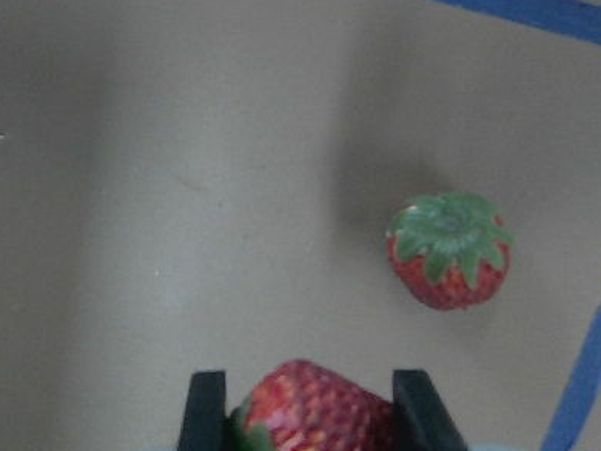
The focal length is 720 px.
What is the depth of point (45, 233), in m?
0.214
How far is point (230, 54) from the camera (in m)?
0.198
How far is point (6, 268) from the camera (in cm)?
21.8
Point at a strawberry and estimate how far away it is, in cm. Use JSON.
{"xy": [308, 433], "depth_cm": 13.4}
